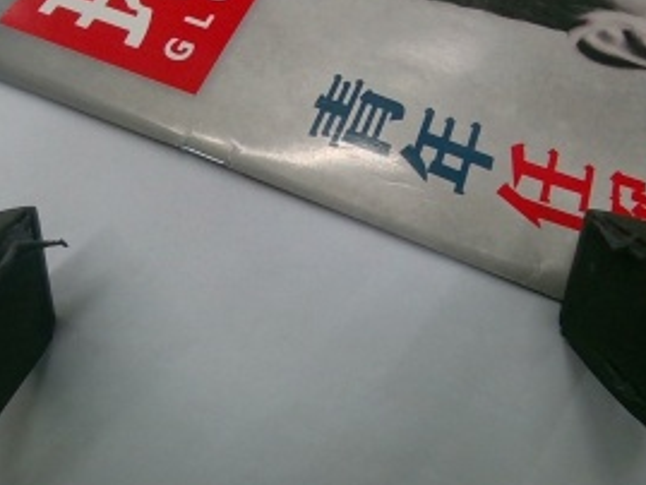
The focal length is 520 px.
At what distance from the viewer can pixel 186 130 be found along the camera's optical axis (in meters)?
0.107

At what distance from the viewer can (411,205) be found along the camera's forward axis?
10.5 centimetres

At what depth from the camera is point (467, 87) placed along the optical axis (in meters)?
0.117

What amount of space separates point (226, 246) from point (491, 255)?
0.051m

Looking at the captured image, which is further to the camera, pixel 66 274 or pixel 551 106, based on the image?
pixel 551 106

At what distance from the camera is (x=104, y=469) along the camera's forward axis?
8.4cm

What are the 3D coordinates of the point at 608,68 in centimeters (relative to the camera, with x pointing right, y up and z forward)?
(6.3, 3.9, 12.2)

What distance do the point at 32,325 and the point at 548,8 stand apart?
0.130 m

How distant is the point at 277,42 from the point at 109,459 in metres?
0.092

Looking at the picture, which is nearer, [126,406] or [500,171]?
[126,406]

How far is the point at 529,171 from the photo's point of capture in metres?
0.110

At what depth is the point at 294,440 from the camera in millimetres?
89

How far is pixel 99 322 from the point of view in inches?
3.63

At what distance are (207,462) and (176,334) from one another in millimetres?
22

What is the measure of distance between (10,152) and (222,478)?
0.255ft

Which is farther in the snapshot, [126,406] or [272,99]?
[272,99]

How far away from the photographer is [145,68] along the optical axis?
0.110 m

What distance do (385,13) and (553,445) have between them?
0.316ft

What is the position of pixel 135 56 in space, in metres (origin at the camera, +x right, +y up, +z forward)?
(-0.042, 0.041, 0.111)

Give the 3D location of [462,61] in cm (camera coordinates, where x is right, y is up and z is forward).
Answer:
(3.1, 4.1, 11.9)

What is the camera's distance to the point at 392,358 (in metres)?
0.095
